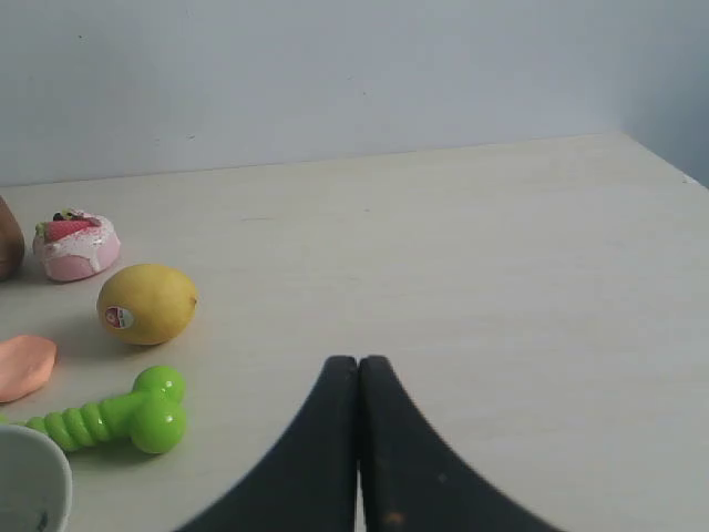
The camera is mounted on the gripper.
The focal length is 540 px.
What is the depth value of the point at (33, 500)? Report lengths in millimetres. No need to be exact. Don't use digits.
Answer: Two hundred sixty-eight millimetres
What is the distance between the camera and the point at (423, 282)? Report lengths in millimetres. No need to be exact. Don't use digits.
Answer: Four hundred sixty-one millimetres
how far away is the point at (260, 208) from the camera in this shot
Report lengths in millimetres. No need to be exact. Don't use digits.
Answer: Five hundred eighty-seven millimetres
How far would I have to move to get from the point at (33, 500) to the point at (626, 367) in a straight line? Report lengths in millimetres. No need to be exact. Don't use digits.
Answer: Three hundred fifty-six millimetres
